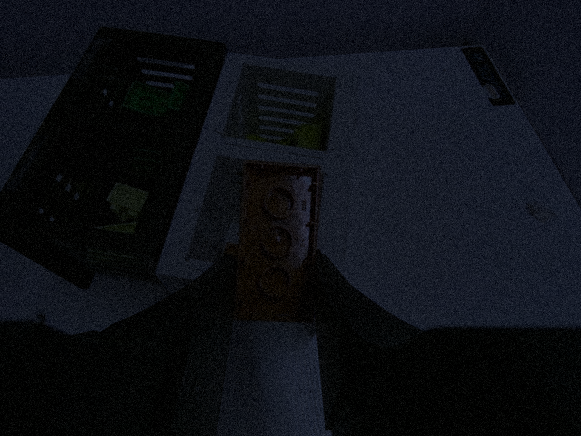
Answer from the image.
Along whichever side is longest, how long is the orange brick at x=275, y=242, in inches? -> around 2.5 inches
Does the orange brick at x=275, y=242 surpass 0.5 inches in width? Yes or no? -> yes
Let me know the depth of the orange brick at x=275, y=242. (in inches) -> around 5.7 inches
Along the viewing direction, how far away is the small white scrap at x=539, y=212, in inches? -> around 15.3 inches
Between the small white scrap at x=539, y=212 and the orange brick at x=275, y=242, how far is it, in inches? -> around 14.7 inches
